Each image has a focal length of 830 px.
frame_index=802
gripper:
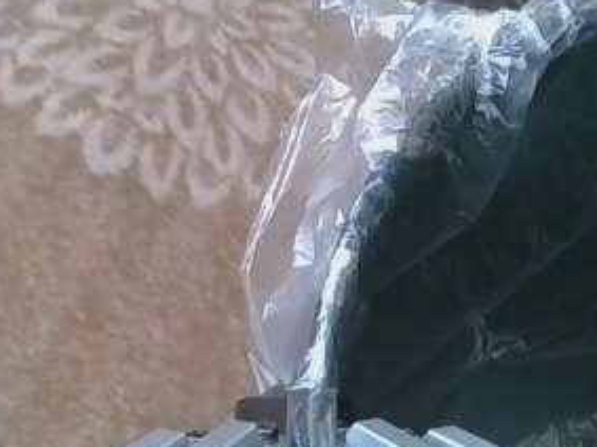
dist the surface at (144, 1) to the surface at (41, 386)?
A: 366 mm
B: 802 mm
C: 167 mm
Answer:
A
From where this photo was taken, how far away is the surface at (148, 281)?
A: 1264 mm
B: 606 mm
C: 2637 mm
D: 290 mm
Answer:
B
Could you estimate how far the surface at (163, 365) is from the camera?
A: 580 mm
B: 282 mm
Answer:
A
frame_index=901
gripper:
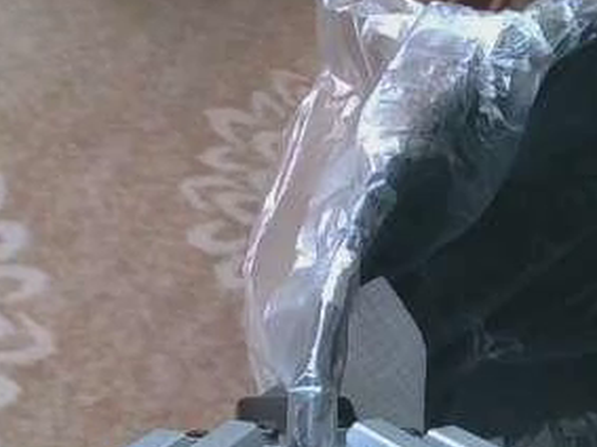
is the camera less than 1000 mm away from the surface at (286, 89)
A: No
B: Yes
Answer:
B
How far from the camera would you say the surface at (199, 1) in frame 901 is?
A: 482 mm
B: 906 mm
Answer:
B
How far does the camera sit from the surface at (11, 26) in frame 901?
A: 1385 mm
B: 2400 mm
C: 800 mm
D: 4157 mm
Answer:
C
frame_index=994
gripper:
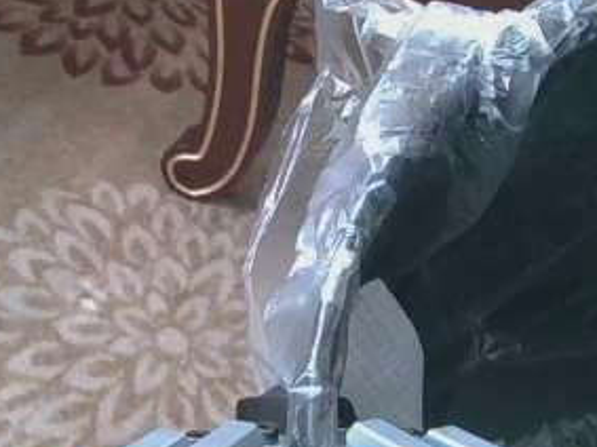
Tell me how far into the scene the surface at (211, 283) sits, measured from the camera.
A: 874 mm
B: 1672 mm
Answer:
A
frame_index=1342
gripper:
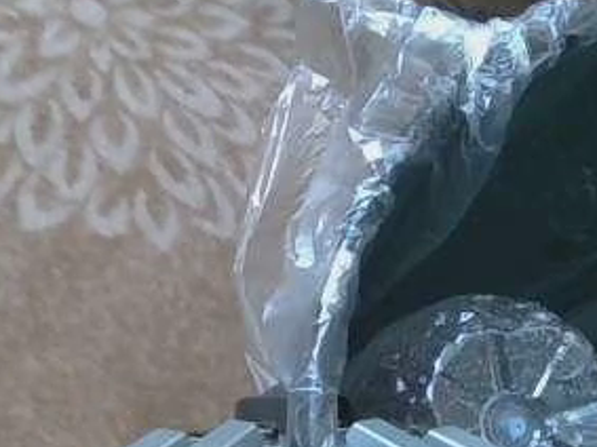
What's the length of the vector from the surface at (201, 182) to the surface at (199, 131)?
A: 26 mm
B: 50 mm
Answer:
B
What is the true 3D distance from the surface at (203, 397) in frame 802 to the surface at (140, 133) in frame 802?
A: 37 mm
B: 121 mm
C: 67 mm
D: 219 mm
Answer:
D
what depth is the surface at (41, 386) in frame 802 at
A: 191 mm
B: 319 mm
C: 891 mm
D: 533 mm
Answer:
D
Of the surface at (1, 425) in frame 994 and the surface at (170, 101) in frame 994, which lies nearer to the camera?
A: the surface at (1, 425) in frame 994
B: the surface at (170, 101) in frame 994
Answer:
A
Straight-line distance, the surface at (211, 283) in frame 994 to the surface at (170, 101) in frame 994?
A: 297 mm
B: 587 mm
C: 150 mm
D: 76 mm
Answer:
A
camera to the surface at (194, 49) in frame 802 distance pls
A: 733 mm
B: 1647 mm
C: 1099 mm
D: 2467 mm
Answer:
A
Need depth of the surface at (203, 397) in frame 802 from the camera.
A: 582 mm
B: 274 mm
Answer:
A
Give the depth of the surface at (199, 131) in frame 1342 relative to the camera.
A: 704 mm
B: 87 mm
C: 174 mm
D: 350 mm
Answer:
A
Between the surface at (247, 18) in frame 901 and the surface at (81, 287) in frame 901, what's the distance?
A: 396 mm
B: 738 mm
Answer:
A
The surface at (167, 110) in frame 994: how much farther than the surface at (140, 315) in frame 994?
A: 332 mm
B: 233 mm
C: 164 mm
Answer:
B
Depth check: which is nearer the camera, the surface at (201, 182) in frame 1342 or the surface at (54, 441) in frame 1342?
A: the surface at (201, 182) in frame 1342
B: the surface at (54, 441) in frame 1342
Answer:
B
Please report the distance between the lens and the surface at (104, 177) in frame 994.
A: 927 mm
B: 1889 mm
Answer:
A
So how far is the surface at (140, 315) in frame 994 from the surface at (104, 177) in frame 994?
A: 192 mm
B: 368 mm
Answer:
A
